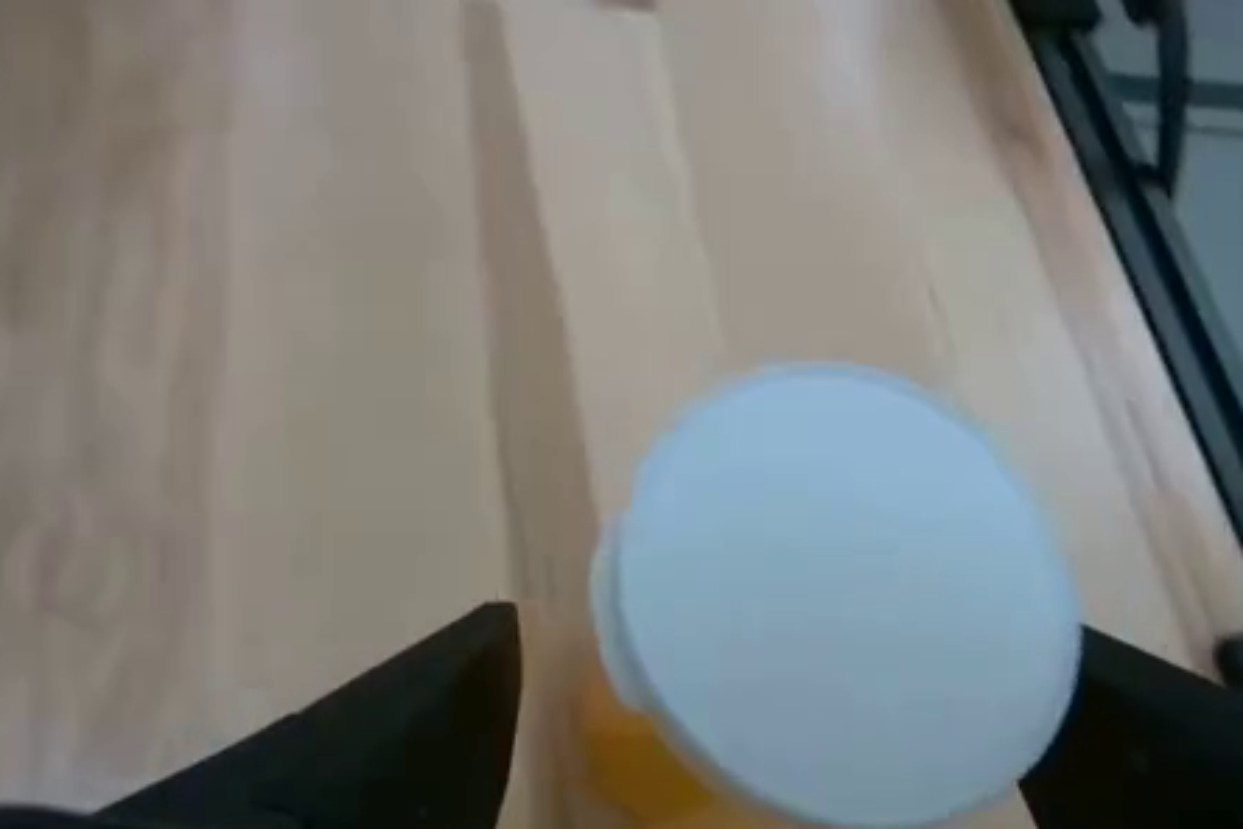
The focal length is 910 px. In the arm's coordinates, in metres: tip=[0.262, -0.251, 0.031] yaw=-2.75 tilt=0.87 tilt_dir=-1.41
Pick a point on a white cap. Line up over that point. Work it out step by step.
White cap: at (838, 611)
Spot straight below the gripper: (765, 644)
Gap right in the picture ≈ -0.007 m (measured in the arm's xy plane; from this camera angle, the point appears right of the landing spot)
Gap up in the picture ≈ -0.009 m (measured in the arm's xy plane; from this camera angle, the point appears above the landing spot)
Picture right, in the arm's axes = (cos(yaw), sin(yaw)) = (cos(-2.75), sin(-2.75)) = (-0.924, -0.382)
Picture up, in the arm's axes = (-sin(yaw), cos(yaw)) = (0.382, -0.924)
Move = gap right × picture right + gap up × picture up = -0.007 × (-0.924, -0.382) + (-0.009) × (0.382, -0.924) = (0.003, 0.011) m
Target = tip + move = (0.262, -0.251) + (0.003, 0.011) = (0.265, -0.240) m
Distance to move = √(0.003² + 0.011²) = 0.011 m
Lined up before the move (within 0.02 m)? 0.011 < 0.02, so yes
